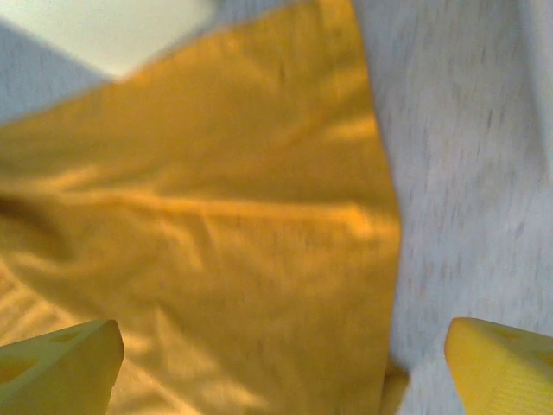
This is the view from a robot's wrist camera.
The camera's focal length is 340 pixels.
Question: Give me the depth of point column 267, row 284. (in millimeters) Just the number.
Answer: 224

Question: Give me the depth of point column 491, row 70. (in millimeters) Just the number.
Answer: 193

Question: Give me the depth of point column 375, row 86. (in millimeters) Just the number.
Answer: 212

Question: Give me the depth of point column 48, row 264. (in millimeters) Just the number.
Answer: 273

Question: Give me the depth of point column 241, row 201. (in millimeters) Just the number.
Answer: 232

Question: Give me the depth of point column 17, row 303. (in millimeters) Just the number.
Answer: 284

